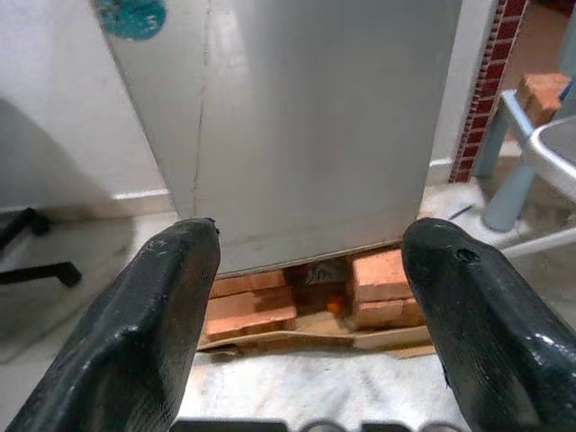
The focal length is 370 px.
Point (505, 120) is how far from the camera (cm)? Around 105.0 cm.
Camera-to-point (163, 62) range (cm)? Around 45.2 cm.
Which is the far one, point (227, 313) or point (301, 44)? Point (227, 313).
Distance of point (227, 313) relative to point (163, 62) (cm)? Around 58.5 cm.
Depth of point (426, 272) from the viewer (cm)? Around 8.9 cm.
